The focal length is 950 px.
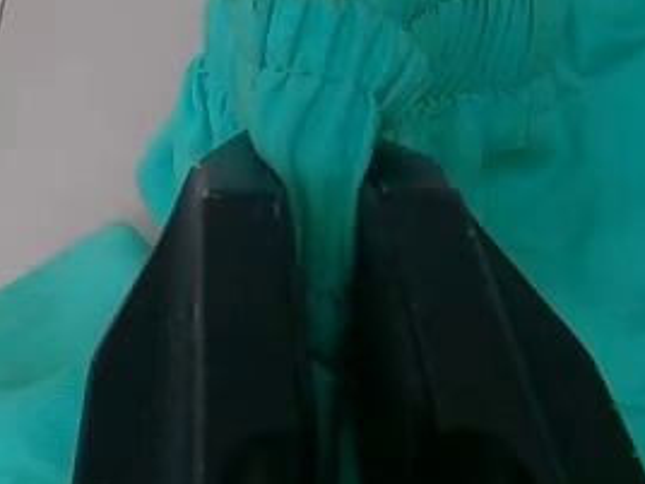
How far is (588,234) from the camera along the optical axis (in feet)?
0.833

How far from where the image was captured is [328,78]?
8.1 centimetres

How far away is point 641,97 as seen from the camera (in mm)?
266

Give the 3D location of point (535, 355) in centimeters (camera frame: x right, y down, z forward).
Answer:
(1.5, 0.8, 7.0)

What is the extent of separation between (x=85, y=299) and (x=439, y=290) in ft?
0.696

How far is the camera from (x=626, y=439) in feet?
0.224

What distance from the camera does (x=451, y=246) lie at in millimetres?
72

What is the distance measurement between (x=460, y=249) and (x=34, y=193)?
0.264m

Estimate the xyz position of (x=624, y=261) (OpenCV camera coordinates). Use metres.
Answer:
(0.076, 0.004, 0.253)

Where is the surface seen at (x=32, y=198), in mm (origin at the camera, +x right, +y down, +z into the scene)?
(-98, -14, 313)

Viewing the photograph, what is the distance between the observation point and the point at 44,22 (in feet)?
1.086

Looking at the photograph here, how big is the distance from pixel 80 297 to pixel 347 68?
203 mm

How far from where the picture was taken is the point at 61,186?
312 mm

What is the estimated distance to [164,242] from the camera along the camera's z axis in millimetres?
73

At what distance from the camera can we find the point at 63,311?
0.266 meters
